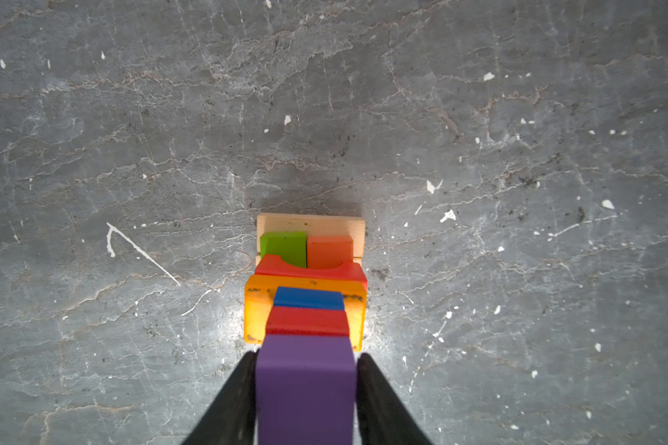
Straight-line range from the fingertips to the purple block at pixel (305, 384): 2 centimeters.
